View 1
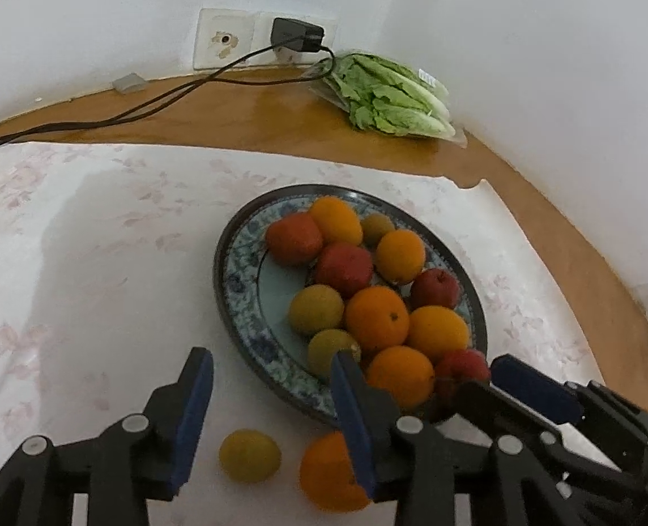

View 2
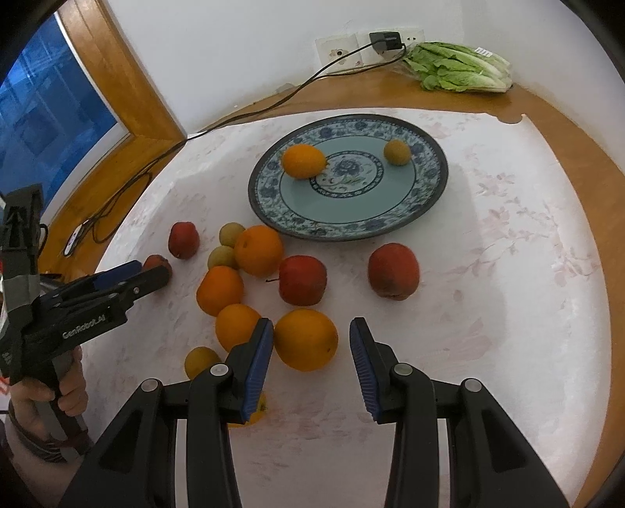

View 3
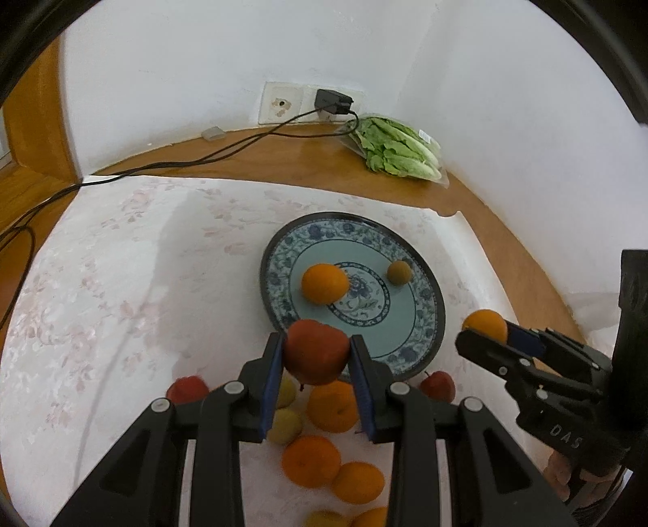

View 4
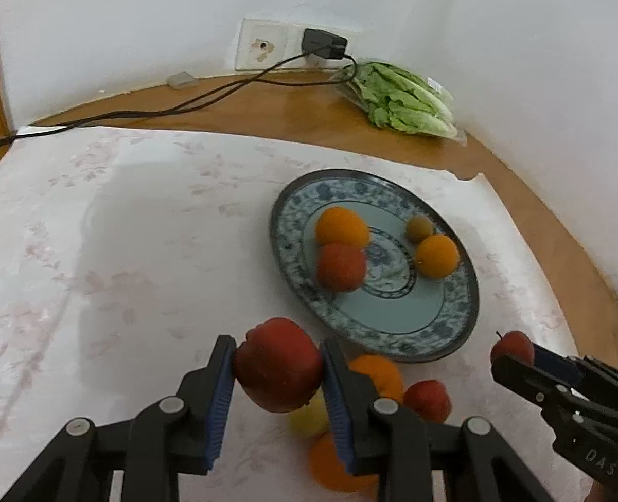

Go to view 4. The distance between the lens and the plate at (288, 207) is 230 millimetres.
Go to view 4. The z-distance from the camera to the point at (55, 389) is 112 millimetres.
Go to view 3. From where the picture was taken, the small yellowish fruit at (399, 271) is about 228 millimetres away.
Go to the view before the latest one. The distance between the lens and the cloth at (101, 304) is 150 millimetres.
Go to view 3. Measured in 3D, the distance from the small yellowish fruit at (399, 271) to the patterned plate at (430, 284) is 41 millimetres.
